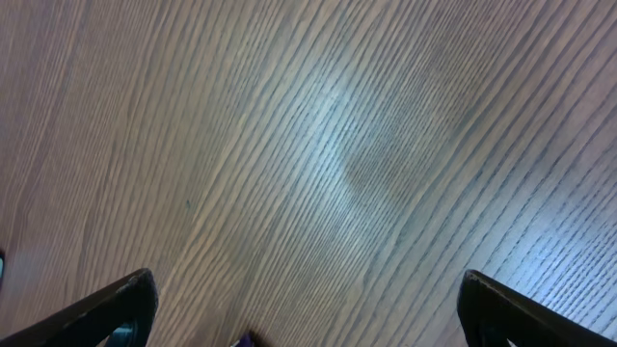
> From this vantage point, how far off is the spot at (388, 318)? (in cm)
about 26.8 centimetres
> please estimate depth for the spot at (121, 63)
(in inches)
about 12.3 inches
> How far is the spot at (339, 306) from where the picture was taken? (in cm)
about 27.9 centimetres
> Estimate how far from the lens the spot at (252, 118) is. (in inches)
about 11.0 inches
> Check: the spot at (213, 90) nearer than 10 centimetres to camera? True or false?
false
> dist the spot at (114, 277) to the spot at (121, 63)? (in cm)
about 23.4 centimetres
